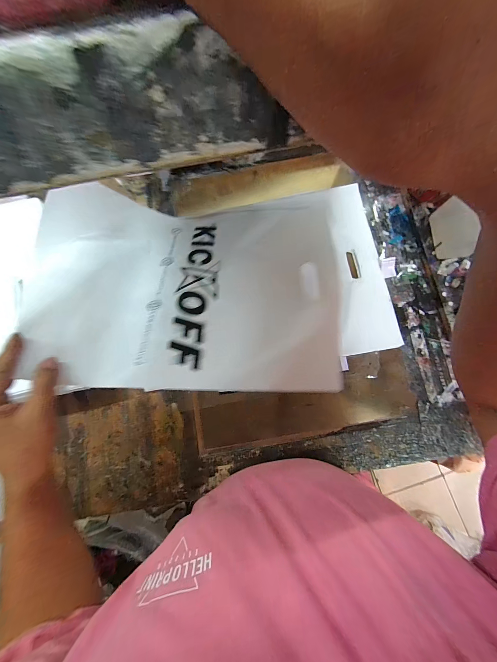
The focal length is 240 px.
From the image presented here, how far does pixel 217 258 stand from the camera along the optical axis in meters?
0.407

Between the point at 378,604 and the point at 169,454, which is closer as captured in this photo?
the point at 378,604

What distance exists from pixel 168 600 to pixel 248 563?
2.69 inches

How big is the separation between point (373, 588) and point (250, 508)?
136mm

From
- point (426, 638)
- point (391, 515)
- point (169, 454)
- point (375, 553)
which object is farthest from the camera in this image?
point (169, 454)

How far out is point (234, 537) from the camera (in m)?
0.243

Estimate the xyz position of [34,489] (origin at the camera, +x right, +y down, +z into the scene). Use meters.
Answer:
(-0.233, 0.173, 0.264)

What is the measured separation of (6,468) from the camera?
0.816 feet

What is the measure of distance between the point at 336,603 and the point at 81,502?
0.465 m

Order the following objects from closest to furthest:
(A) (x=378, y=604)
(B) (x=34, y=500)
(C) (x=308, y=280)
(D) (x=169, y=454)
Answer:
(A) (x=378, y=604) → (B) (x=34, y=500) → (C) (x=308, y=280) → (D) (x=169, y=454)

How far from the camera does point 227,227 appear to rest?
45.6 cm

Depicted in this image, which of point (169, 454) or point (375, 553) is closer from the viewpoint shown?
point (375, 553)

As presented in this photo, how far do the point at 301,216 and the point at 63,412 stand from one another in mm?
575

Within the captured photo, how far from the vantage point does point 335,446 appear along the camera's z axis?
44.8cm

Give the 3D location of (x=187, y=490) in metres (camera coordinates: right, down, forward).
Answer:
(-0.110, 0.287, 0.438)

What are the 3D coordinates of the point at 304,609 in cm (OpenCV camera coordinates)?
(4.1, 20.4, 17.8)

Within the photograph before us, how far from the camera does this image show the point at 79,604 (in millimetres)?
282

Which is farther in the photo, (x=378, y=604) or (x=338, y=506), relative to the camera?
(x=338, y=506)

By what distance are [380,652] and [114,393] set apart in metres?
0.476

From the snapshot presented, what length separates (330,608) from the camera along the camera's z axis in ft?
0.575

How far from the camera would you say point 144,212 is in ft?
1.471

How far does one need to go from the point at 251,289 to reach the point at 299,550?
0.311m

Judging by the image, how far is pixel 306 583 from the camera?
194 mm
